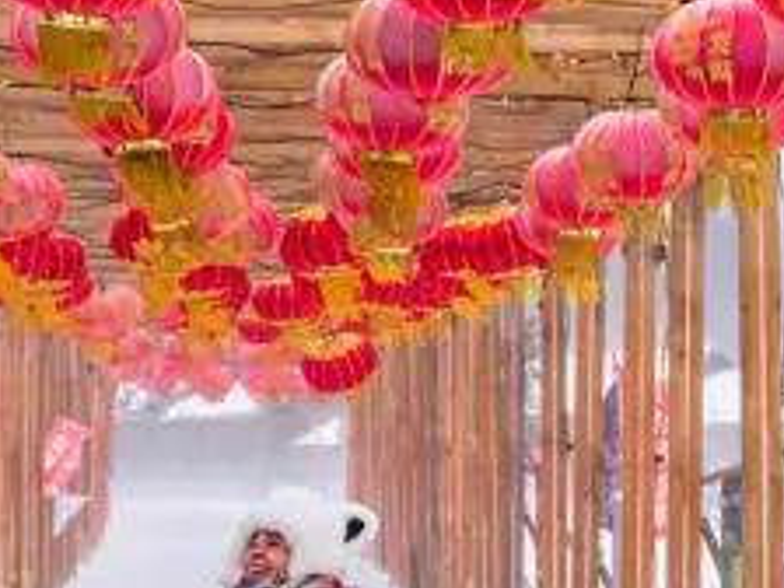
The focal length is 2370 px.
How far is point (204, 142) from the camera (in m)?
9.55
